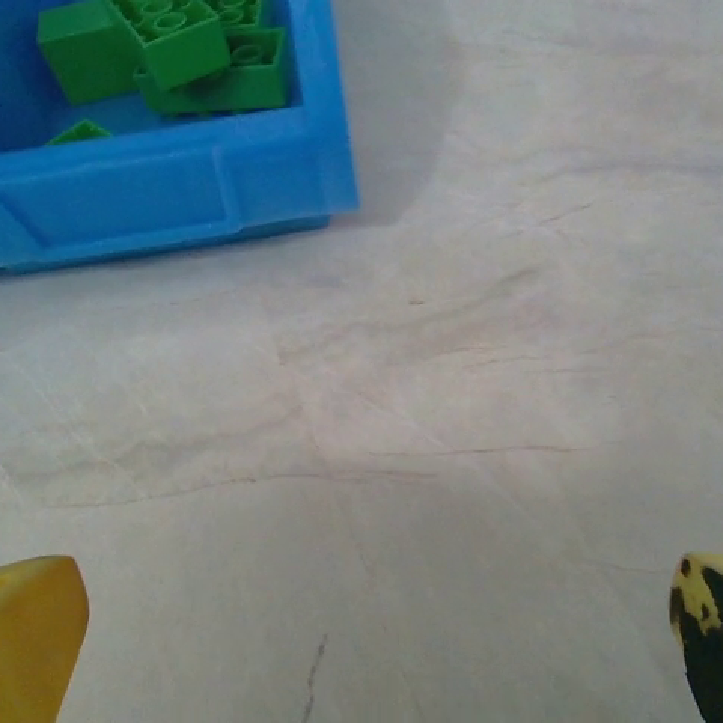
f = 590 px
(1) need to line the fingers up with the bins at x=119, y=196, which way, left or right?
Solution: left
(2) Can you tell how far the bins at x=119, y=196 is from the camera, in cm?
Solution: 18 centimetres
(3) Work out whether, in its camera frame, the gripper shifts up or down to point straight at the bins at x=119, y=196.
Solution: up
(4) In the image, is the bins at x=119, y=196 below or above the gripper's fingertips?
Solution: above
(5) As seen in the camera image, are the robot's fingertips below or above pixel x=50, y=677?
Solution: above
